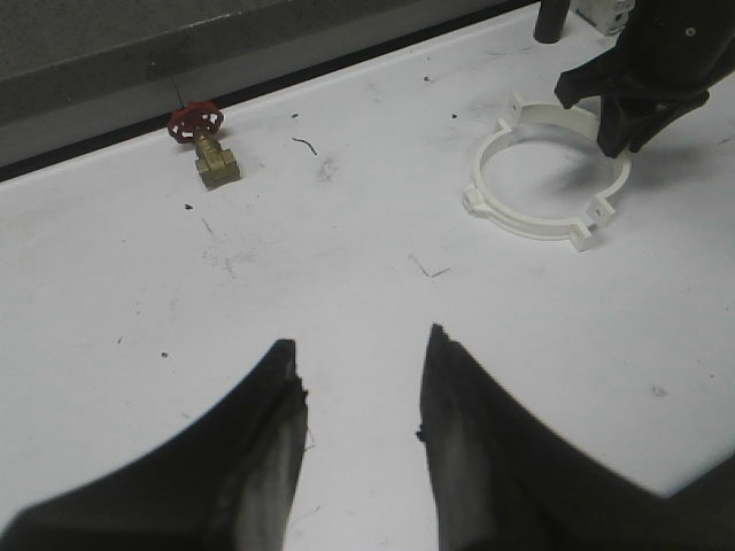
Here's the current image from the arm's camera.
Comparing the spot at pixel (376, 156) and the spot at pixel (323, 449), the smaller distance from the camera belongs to the spot at pixel (323, 449).
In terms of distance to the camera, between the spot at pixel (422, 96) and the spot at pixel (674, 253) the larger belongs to the spot at pixel (422, 96).
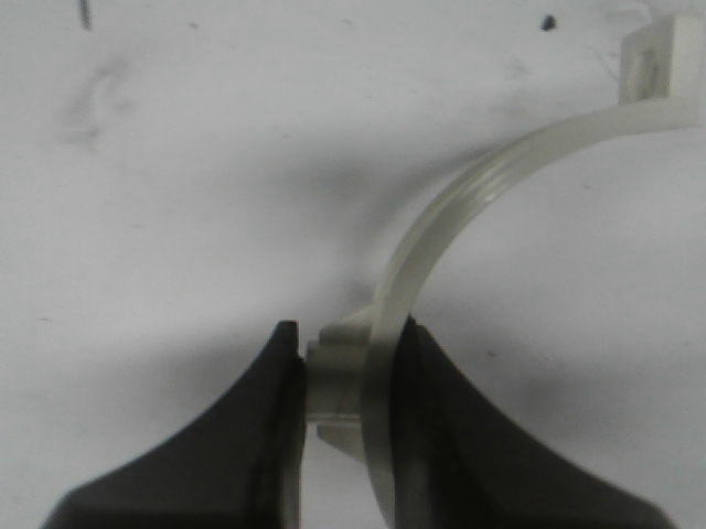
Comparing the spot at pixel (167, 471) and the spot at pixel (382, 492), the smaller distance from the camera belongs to the spot at pixel (167, 471).
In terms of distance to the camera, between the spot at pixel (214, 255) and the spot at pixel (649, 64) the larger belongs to the spot at pixel (214, 255).
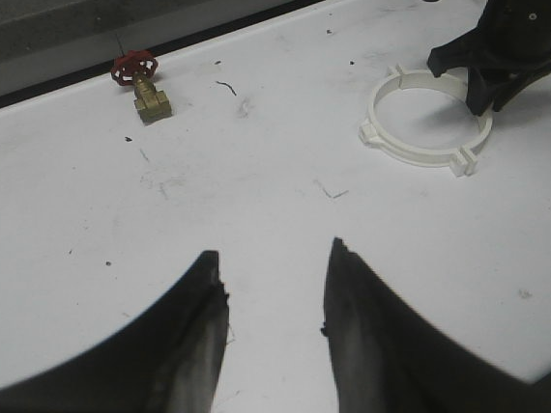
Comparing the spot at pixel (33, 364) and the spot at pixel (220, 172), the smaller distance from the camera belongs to the spot at pixel (33, 364).
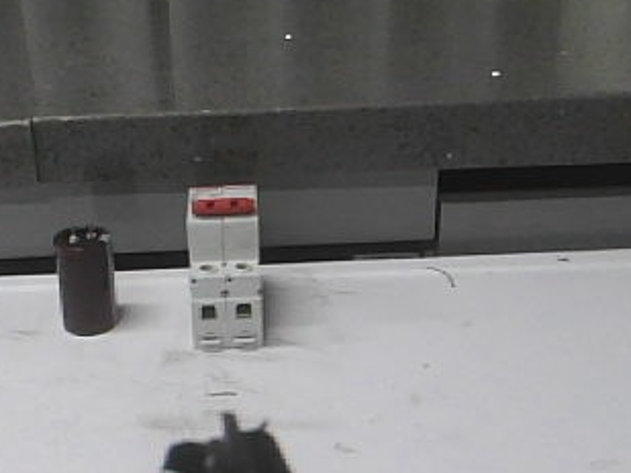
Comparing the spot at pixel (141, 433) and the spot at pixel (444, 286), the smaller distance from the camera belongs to the spot at pixel (141, 433).
